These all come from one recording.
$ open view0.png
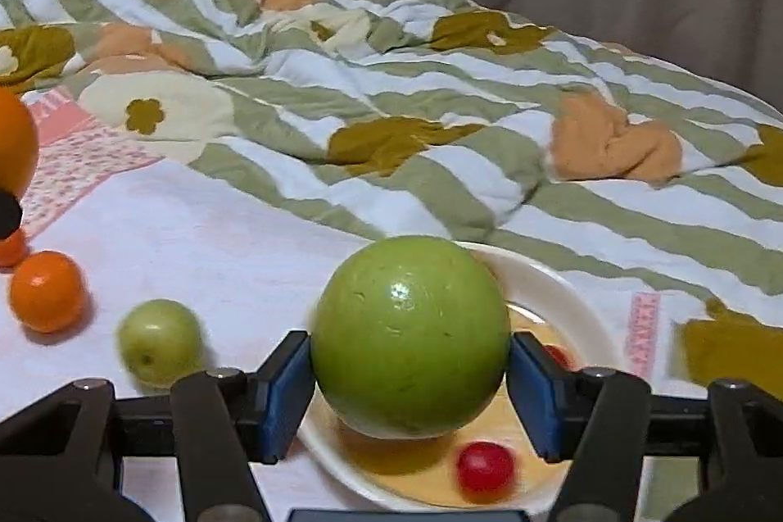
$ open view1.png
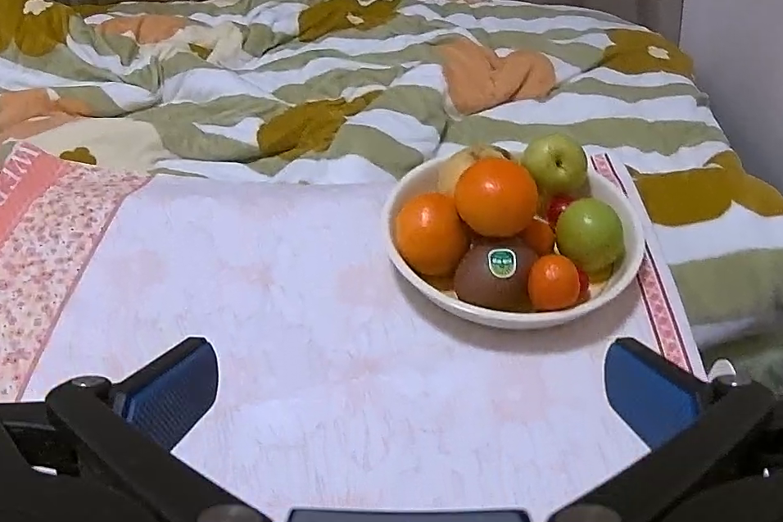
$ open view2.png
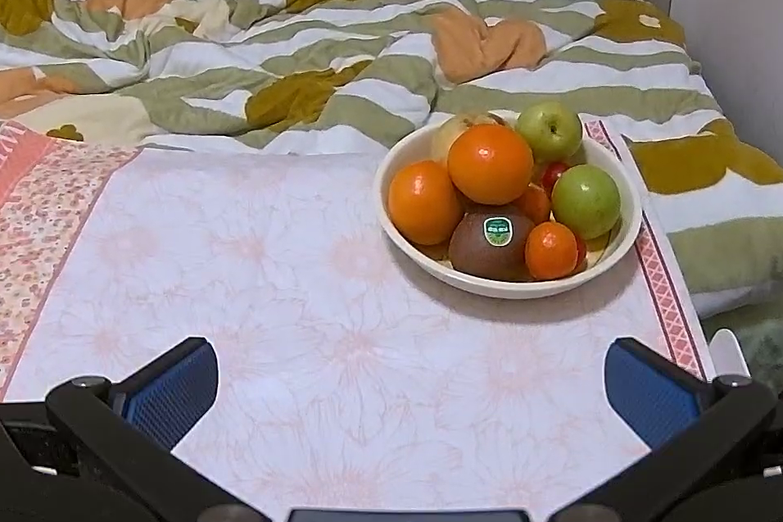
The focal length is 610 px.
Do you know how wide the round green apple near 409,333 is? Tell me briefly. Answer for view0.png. Just about 4.4 cm.
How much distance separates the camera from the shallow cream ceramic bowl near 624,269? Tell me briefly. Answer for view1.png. I'd say 42.4 cm.
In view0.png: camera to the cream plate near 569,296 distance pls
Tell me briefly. 38.9 cm from the camera.
